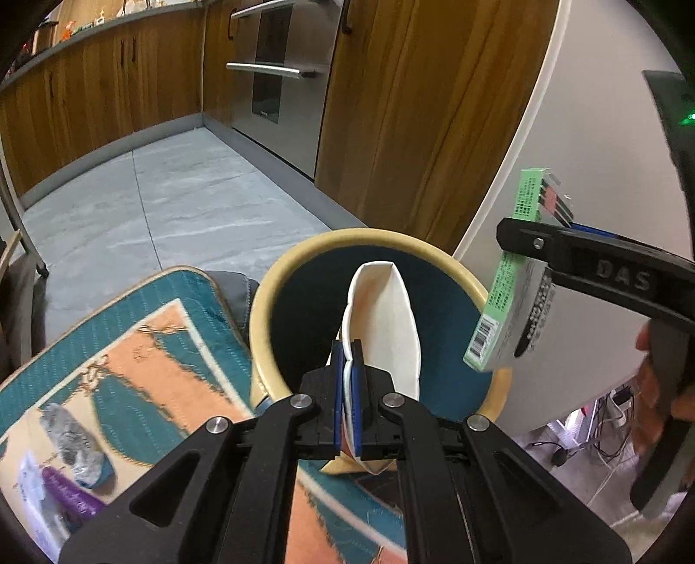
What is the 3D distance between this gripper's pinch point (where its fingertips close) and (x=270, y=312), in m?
0.12

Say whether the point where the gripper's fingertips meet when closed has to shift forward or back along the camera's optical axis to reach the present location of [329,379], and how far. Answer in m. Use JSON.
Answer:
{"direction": "back", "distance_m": 0.043}

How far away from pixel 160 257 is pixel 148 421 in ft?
1.75

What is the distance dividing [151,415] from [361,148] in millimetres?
553

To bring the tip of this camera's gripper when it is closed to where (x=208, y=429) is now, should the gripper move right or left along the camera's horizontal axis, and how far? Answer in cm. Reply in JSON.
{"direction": "left", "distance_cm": 3.6}

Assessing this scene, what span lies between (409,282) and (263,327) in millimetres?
205

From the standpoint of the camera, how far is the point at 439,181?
1.341 feet

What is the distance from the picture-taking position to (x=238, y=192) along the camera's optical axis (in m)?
0.78

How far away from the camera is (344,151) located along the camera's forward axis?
1.766 feet

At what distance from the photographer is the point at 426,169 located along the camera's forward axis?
41.7cm

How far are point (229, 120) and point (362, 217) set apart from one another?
814 mm

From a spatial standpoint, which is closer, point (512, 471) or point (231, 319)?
point (512, 471)

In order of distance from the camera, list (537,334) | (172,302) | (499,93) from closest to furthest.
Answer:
1. (537,334)
2. (172,302)
3. (499,93)

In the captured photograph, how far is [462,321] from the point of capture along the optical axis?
30.4 centimetres

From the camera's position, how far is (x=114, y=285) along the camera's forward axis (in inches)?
18.71

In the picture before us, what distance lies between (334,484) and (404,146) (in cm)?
49.1

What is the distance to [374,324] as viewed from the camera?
0.13 metres

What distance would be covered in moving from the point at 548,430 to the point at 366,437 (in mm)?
653

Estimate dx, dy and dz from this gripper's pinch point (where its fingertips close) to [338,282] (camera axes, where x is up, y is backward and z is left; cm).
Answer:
(3.8, -20.4, 0.8)

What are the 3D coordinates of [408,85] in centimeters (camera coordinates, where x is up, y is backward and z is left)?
(33.8, -35.0, -10.8)

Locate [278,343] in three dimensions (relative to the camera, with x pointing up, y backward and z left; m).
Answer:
(-0.054, -0.240, 0.061)

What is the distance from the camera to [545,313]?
150 mm

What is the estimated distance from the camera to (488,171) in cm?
33.5

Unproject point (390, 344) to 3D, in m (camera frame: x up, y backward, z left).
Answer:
(-0.029, -0.126, -0.022)

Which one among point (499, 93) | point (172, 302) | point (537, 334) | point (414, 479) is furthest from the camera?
point (499, 93)

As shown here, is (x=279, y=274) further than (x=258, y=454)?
Yes

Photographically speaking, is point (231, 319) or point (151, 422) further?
point (231, 319)
